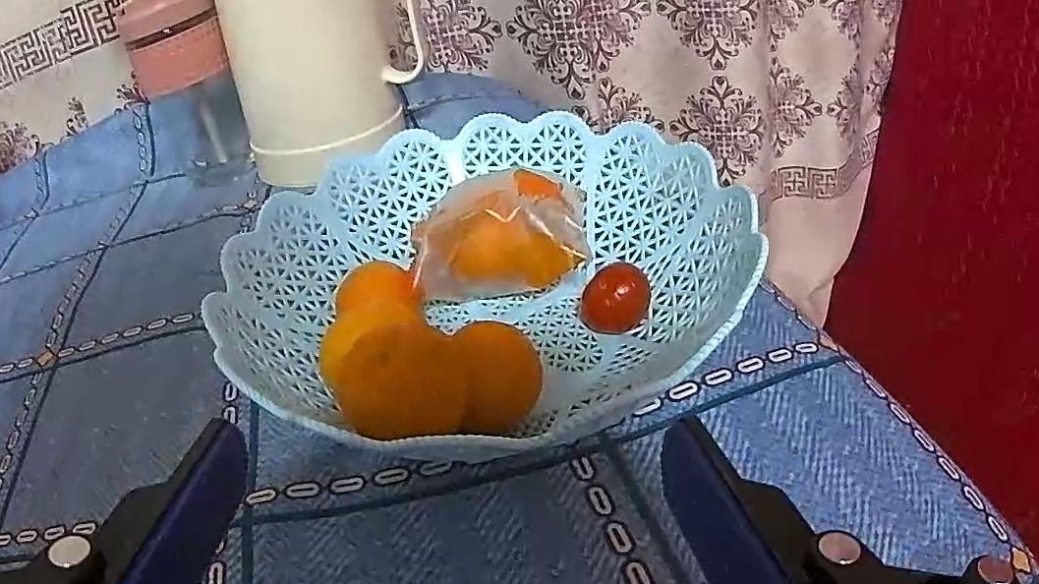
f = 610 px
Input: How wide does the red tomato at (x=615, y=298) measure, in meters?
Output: 0.028 m
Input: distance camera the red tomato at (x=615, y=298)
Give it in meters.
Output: 0.229 m
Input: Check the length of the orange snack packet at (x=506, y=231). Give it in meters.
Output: 0.071 m
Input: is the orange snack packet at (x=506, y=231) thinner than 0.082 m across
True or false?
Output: true
